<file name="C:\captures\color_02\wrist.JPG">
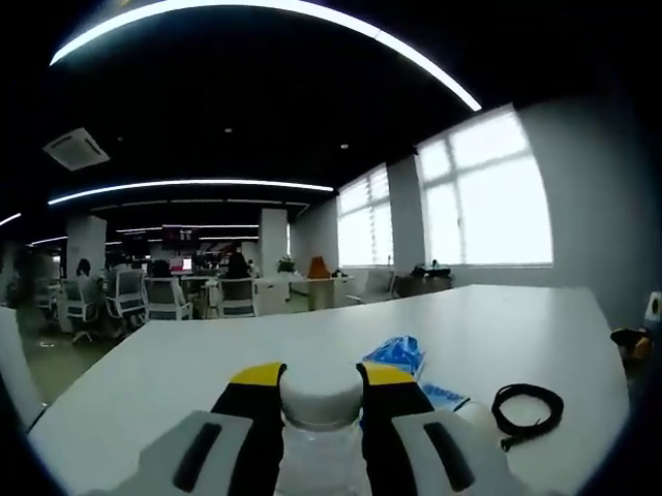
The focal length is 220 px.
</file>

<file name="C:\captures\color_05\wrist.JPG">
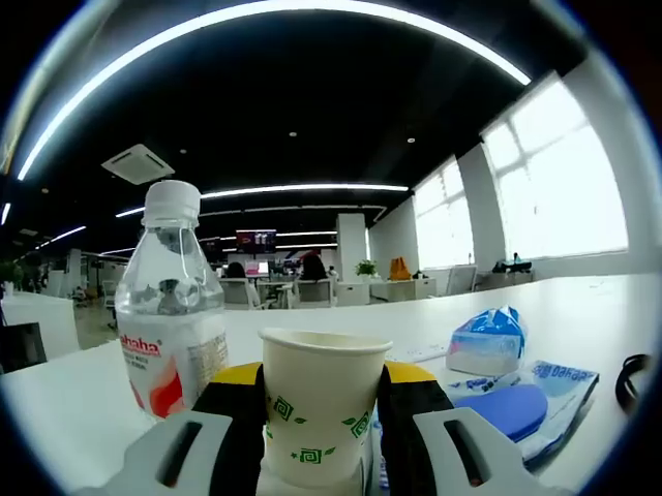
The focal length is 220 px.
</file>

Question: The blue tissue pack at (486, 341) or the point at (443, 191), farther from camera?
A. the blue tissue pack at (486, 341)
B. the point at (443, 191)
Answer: B.

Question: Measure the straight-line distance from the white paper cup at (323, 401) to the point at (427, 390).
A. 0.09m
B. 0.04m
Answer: B.

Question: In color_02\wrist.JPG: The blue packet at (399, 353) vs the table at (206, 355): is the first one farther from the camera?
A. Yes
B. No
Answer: B.

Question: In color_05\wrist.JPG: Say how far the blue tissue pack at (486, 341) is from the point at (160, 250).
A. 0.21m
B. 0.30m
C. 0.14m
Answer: B.

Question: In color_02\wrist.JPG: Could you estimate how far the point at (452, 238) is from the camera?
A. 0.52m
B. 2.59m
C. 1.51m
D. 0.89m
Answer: B.

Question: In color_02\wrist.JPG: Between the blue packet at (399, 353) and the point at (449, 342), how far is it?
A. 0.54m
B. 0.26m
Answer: B.

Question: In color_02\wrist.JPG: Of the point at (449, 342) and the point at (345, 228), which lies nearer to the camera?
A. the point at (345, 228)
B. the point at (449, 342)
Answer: B.

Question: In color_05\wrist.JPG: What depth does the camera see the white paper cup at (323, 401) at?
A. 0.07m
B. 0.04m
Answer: A.

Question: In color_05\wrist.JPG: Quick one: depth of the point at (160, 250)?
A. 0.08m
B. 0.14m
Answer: A.

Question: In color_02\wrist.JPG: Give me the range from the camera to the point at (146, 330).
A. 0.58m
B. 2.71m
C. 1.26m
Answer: A.

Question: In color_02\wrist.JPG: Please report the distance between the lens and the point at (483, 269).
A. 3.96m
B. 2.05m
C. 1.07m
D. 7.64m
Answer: B.

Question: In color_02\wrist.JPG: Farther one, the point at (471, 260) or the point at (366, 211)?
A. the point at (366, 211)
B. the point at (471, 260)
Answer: A.

